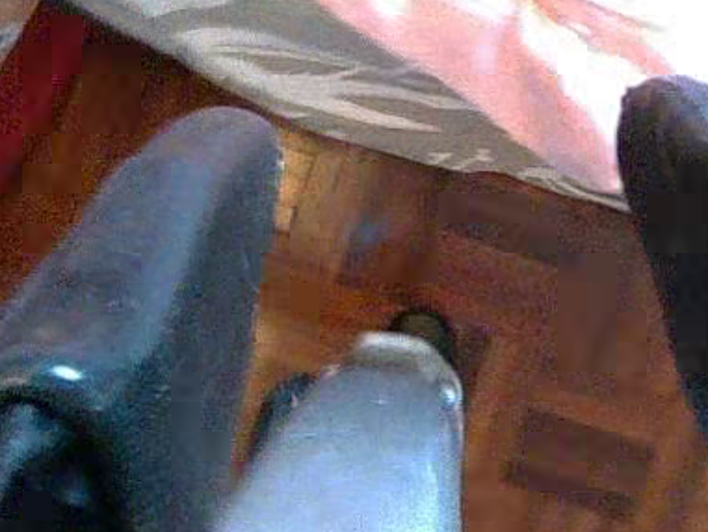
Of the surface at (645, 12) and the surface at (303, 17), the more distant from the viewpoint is the surface at (303, 17).
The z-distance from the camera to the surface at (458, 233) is 65 centimetres.
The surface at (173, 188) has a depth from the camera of 7 centimetres.
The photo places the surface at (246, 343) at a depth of 9 centimetres.
